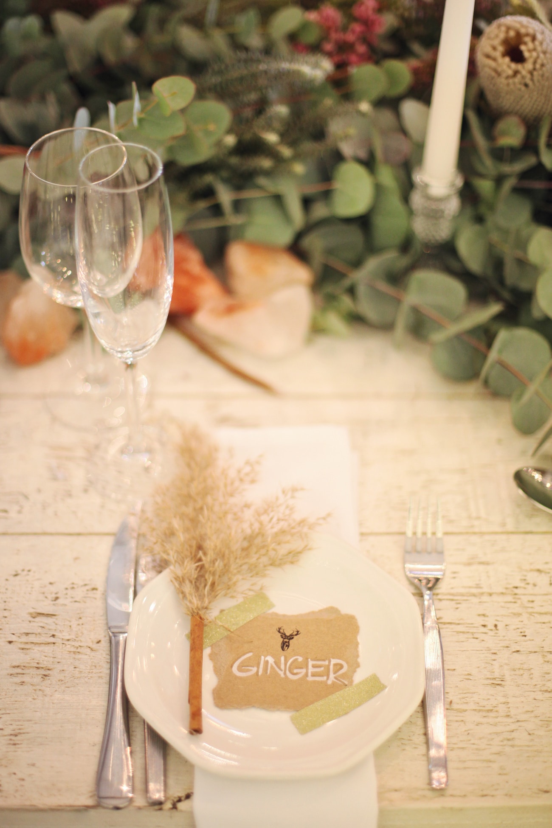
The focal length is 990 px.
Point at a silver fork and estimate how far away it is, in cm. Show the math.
Pixel: (427, 578)
Edge pixels: (419, 503), (439, 787)
Size in the image = √((439 - 419)² + (787 - 503)²) = 285 px
True size ≈ 17.8 cm
Depth = focal length × true size / size in the image = 990 × 17.8 / 285 = 61.8 cm
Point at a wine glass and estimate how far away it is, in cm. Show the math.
Pixel: (125, 290)
Edge pixels: (122, 143), (133, 496)
Size in the image = √((133 - 122)² + (496 - 143)²) = 353 px
True size ≈ 22.5 cm
Depth = focal length × true size / size in the image = 990 × 22.5 / 353 = 63.1 cm
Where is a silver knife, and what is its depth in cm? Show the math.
Pixel: (116, 699)
Edge pixels: (114, 806), (138, 505)
Size in the image = √((138 - 114)² + (806 - 505)²) = 302 px
True size ≈ 18.2 cm
Depth = focal length × true size / size in the image = 990 × 18.2 / 302 = 59.7 cm
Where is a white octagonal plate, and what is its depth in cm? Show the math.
Pixel: (276, 729)
Edge pixels: (132, 702), (420, 640)
Size in the image = √((420 - 132)² + (702 - 640)²) = 295 px
True size ≈ 17.7 cm
Depth = focal length × true size / size in the image = 990 × 17.7 / 295 = 59.4 cm
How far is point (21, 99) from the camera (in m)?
0.843
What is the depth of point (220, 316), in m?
0.866
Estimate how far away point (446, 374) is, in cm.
82.6
